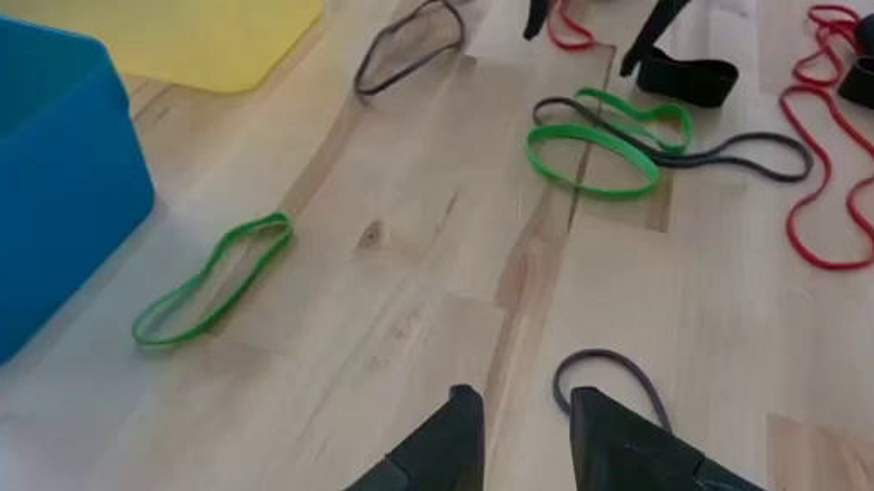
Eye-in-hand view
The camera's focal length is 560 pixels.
Operator: Moving sideways at a steady speed, the yellow basket at (206, 43) would exit the picture slowest by heading which way, right or left?
Robot: right
Operator: When adding a border on one side to centre the blue bin at (38, 178), which side is left without a border, left or right?
Robot: right
